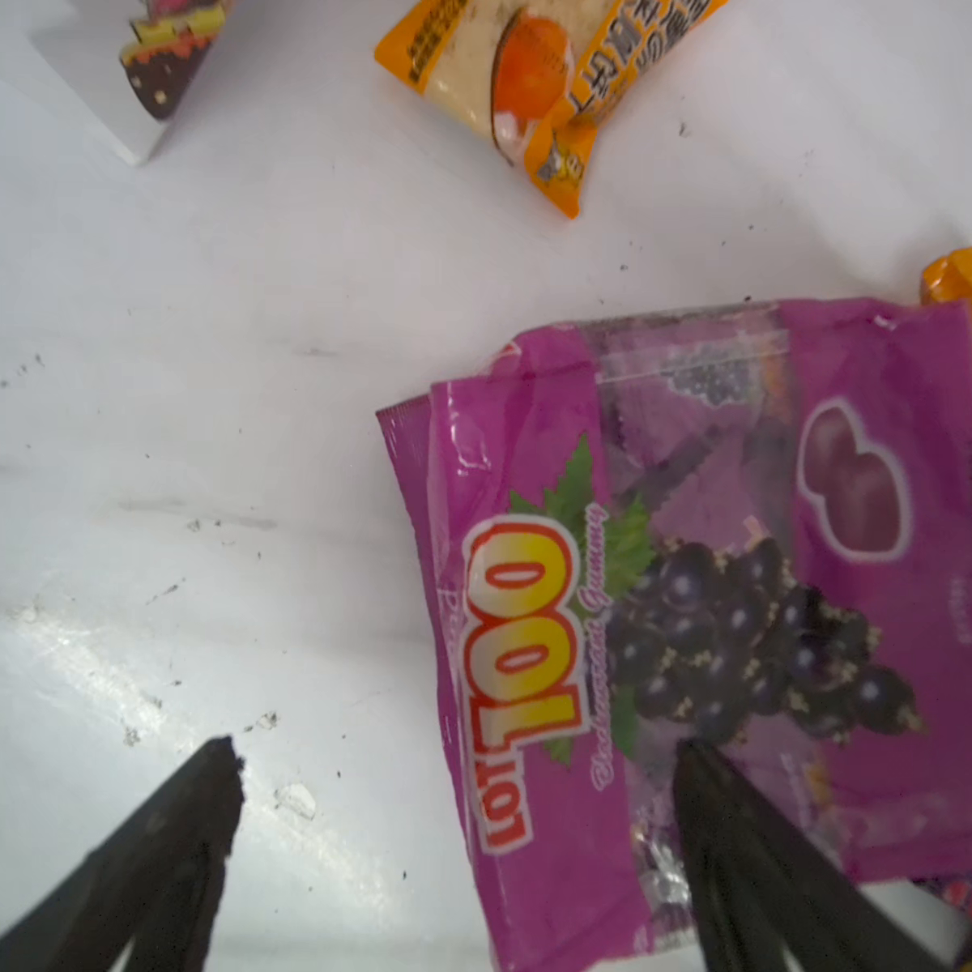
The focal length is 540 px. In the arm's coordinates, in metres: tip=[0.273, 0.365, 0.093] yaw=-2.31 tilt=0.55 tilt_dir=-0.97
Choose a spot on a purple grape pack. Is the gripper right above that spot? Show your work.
Purple grape pack: pixel (746, 590)
Spot straight below the gripper: (411, 648)
Offset right in the picture ≈ 0.077 m
Offset up in the picture ≈ 0.023 m
Picture right, in the arm's axes = (cos(yaw), sin(yaw)) = (cos(-2.31), sin(-2.31)) = (-0.674, -0.739)
Picture up, in the arm's axes = (-sin(yaw), cos(yaw)) = (0.739, -0.674)
Move = offset right × picture right + offset up × picture up = 0.077 × (-0.674, -0.739) + 0.023 × (0.739, -0.674) = (-0.035, -0.072) m
Goal = tip + move = (0.273, 0.365) + (-0.035, -0.072) = (0.238, 0.293) m
Distance to move = √((-0.035)² + (-0.072)²) = 0.080 m
Lined up (within 0.02 m)? 0.080 ≥ 0.02, so no
